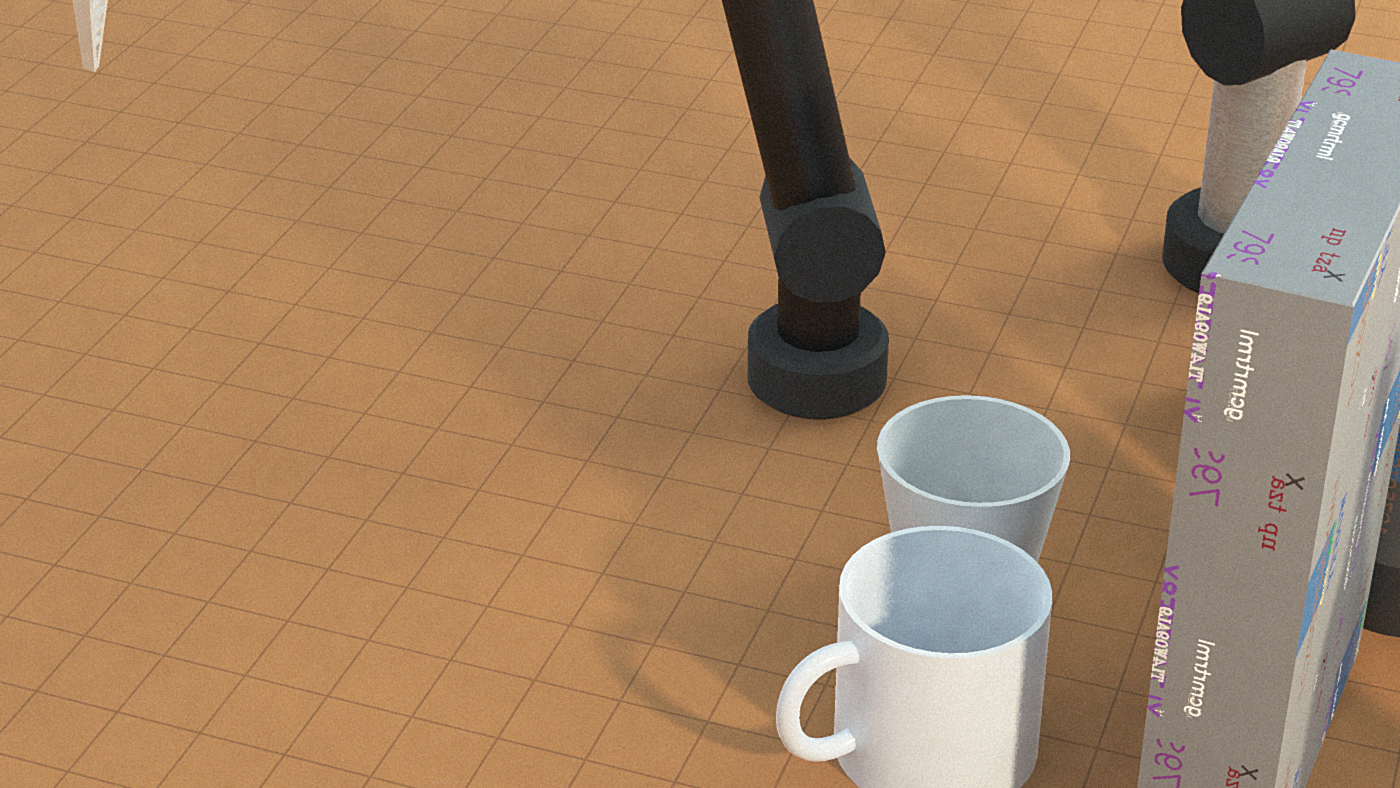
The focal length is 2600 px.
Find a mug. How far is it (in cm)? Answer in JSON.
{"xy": [927, 694], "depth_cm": 109.3}
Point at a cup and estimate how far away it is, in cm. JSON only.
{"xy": [973, 468], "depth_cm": 126.9}
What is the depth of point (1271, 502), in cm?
96.3
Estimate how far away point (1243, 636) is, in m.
1.00
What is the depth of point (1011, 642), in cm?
108.9
